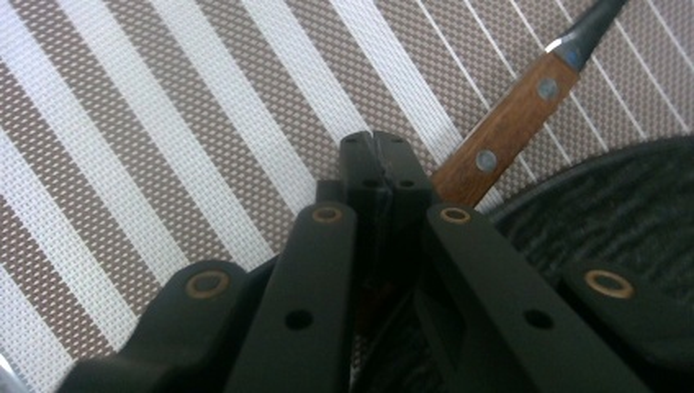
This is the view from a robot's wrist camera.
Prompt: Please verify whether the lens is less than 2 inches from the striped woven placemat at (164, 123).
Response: no

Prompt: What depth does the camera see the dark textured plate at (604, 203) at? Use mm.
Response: approx. 90 millimeters

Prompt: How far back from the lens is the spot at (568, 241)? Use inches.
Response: approx. 3.6 inches

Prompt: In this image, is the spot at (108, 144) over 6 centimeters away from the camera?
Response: yes

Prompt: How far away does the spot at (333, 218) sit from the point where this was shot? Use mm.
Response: approx. 77 millimeters

